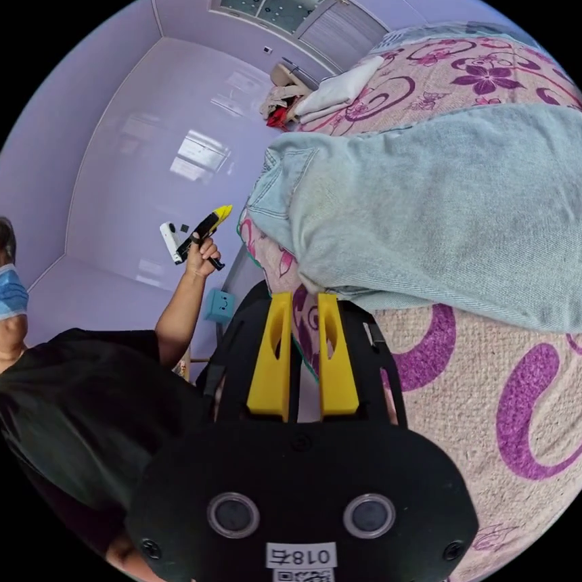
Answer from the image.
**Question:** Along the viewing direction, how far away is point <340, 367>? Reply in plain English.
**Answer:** About 2.8 inches.

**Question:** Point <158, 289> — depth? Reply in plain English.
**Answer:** I'd say 97.9 inches.

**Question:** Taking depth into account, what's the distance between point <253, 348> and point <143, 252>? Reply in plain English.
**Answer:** 115.4 inches or so.

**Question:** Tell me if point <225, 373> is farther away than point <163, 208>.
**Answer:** No

